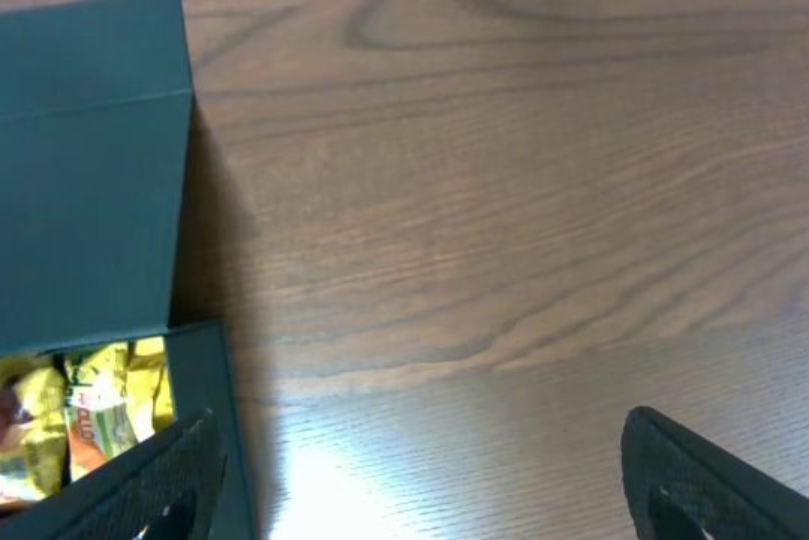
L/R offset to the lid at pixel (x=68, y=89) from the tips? 25.3cm to the left
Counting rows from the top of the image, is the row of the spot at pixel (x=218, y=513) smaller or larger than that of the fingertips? larger
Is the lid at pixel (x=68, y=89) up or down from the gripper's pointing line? up
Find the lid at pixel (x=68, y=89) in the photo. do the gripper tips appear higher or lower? lower
